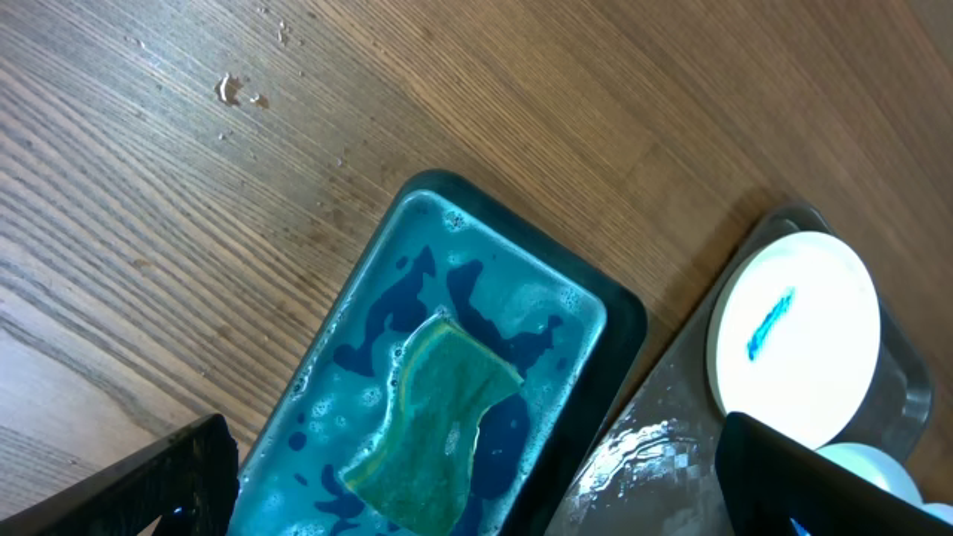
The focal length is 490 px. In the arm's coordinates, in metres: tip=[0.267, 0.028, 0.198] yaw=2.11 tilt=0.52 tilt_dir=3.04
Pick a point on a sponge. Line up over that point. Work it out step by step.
Sponge: pixel (408, 478)
Spot straight below the gripper: (364, 308)
Offset right in the picture: about 0.023 m
Offset up in the picture: about -0.099 m
Picture right, in the arm's axes = (cos(yaw), sin(yaw)) = (cos(2.11), sin(2.11)) = (-0.513, 0.858)
Picture up, in the arm's axes = (-sin(yaw), cos(yaw)) = (-0.858, -0.513)
Move = offset right * picture right + offset up * picture up = 0.023 * (-0.513, 0.858) + (-0.099) * (-0.858, -0.513) = (0.073, 0.071) m
New position = tip + move = (0.267, 0.028) + (0.073, 0.071) = (0.340, 0.099) m
Distance to move = sqrt(0.073^2 + 0.071^2) = 0.102 m
Lined up to begin with (within 0.02 m)? 0.102 >= 0.02, so no
